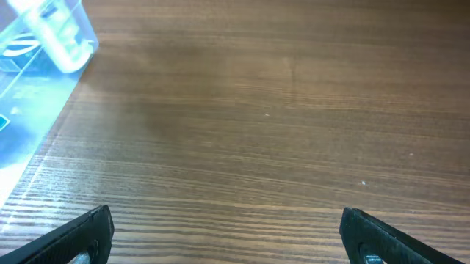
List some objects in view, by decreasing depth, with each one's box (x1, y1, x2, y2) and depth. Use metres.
white plastic object: [8, 0, 93, 73], 0.258 m
clear plastic container: [0, 0, 98, 208], 0.251 m

